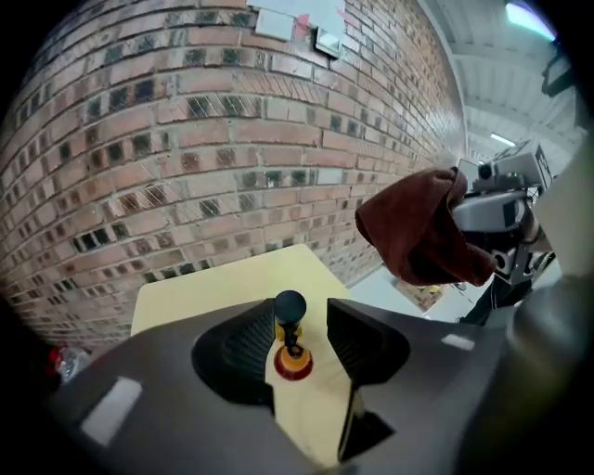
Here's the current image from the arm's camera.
Prompt: The cloth at pixel (418, 232) to point (338, 295), how far?
Response: 0.323 metres

Prompt: More than 0.2 metres between the camera and the cloth at pixel (418, 232)?
Response: no

Prompt: Range to the yellow table at pixel (195, 293)?
Response: 0.316 metres

Prompt: Which is closer: point (322, 327), point (237, 234)?
Response: point (322, 327)

Prompt: Give the range difference of point (367, 256) relative to point (414, 197).
Response: 0.952 metres

